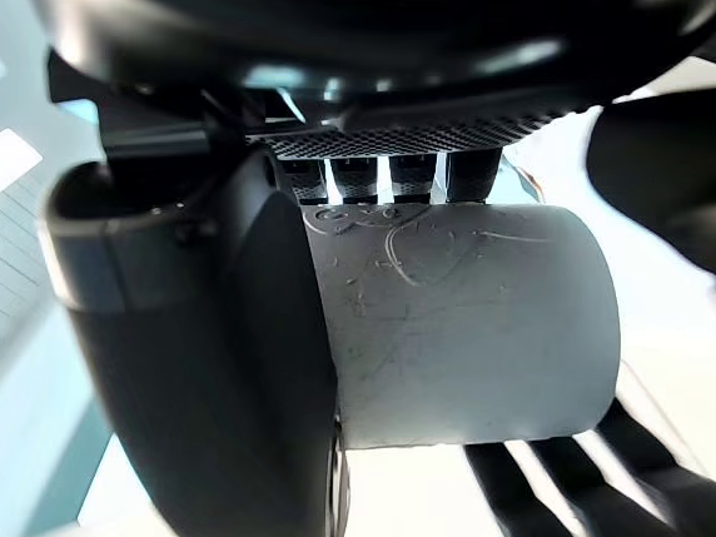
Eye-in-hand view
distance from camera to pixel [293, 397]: 60 mm.
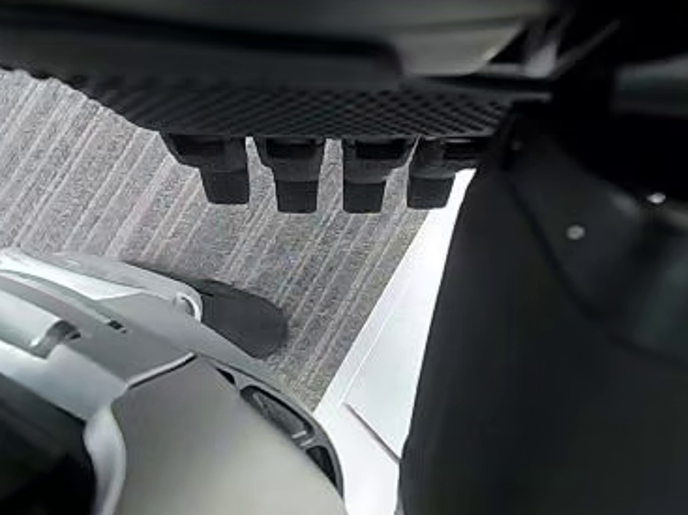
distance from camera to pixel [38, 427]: 79 mm.
